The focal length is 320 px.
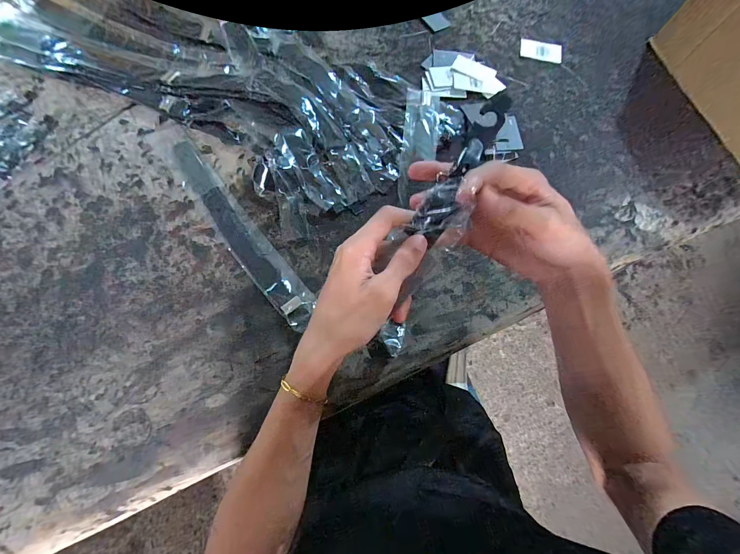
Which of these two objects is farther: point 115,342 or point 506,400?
point 506,400

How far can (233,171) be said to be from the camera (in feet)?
1.586

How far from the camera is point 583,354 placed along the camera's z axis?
0.302 metres

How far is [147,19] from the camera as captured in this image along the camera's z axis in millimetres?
522

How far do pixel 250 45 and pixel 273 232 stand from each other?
0.967ft

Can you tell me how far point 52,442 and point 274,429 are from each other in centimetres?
31.7

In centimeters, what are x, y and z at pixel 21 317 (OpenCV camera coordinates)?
(-44.6, 5.2, 41.3)

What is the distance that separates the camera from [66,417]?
1.248ft

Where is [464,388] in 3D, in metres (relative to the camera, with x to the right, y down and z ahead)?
(0.145, 0.170, 0.491)

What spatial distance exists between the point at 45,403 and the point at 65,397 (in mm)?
21

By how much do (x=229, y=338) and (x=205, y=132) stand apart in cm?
31.9

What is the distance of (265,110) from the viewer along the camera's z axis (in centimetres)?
46.3

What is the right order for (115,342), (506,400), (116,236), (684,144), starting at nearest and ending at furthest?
1. (115,342)
2. (116,236)
3. (684,144)
4. (506,400)

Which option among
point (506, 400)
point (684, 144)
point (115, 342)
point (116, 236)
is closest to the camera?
point (115, 342)

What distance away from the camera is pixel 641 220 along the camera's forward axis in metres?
0.475

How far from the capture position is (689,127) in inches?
20.26

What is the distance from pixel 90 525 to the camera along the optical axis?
0.360 m

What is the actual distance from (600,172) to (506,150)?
146mm

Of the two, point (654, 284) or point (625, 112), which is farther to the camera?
point (654, 284)

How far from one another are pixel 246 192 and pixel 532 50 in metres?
0.540

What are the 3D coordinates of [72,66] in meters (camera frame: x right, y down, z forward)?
(-0.474, -0.336, 0.513)

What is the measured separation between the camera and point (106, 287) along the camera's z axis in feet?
1.405

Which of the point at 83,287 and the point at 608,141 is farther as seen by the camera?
the point at 608,141
